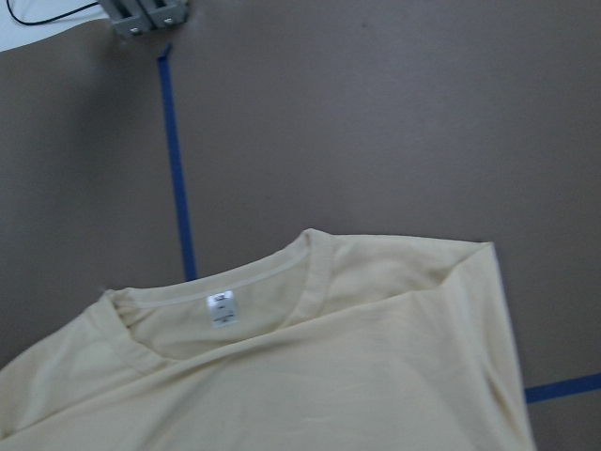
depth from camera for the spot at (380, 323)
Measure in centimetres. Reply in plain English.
The distance from the camera to the spot at (380, 323) is 32.8 cm.

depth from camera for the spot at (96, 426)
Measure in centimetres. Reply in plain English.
The distance from the camera to the spot at (96, 426) is 33.7 cm.

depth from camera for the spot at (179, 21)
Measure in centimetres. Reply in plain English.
The distance from the camera to the spot at (179, 21) is 40.3 cm.

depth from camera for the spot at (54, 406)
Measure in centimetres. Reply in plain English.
The distance from the camera to the spot at (54, 406) is 34.4 cm.

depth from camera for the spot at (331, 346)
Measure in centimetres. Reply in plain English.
The distance from the camera to the spot at (331, 346) is 32.9 cm.

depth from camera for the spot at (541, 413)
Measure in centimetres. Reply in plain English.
The distance from the camera to the spot at (541, 413) is 30.1 cm.

